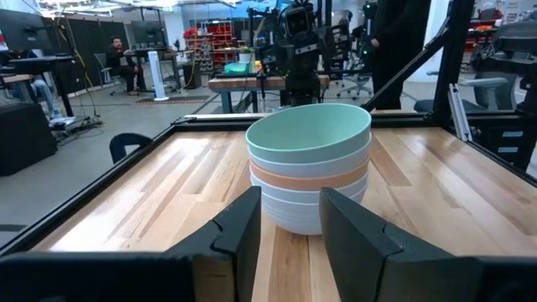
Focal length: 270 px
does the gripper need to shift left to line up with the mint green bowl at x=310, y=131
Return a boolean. false
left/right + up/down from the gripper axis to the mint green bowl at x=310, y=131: right by 4.6 centimetres; down by 4.9 centimetres
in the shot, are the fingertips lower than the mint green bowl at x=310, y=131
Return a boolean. true
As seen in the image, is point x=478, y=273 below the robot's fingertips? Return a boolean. true
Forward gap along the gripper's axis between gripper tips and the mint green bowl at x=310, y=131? 28.7 centimetres
